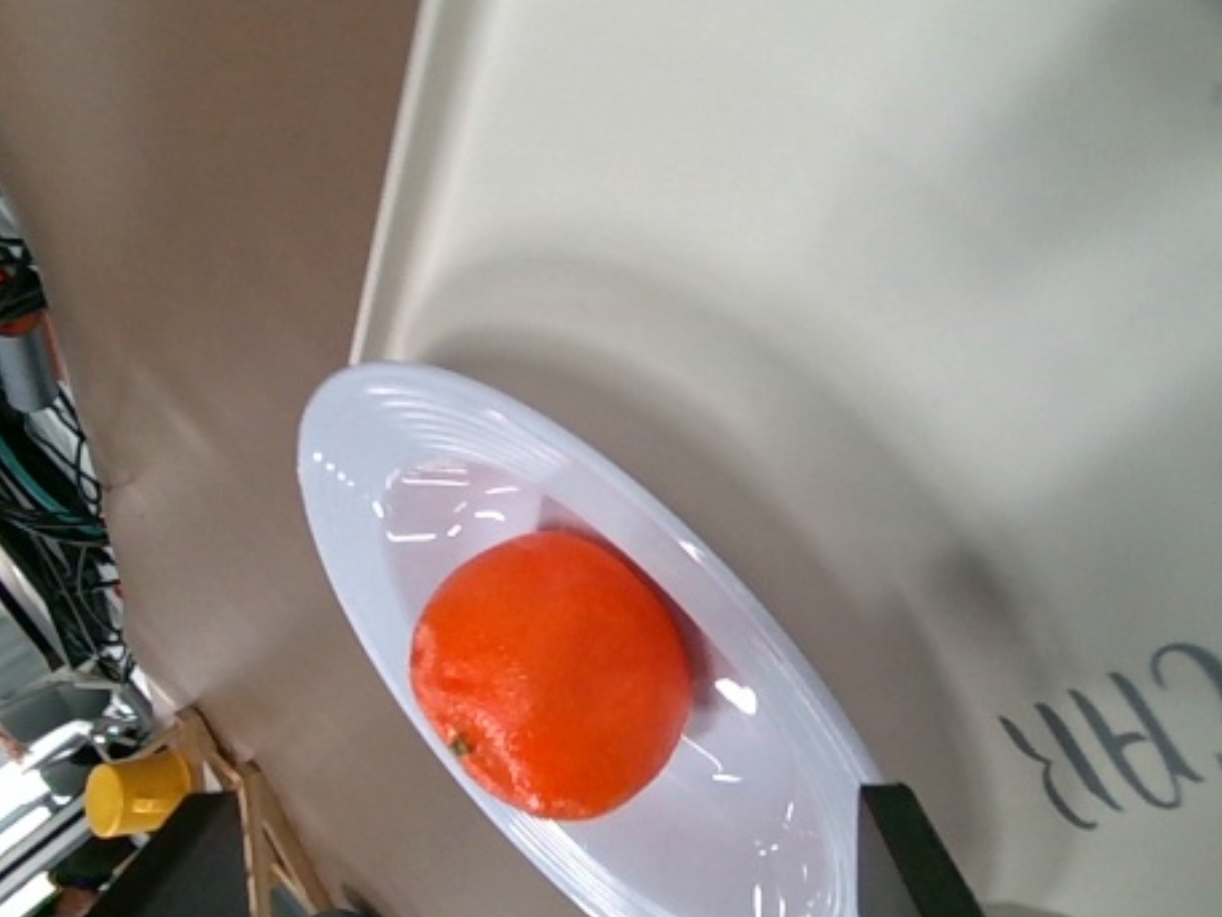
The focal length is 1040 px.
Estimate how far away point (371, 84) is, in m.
0.254
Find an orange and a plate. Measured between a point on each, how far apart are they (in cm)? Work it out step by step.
Orange: at (548, 663), depth: about 24.6 cm
Plate: at (719, 875), depth: about 30.1 cm
Gap across the image: about 8.8 cm
Depth gap = 30.1 - 24.6 = 5.5 cm
Distance = sqrt(gap across the image^2 + depth gap^2) = sqrt(8.8^2 + 5.5^2) = 10.4 cm
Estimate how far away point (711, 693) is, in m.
0.285
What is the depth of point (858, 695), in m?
0.246
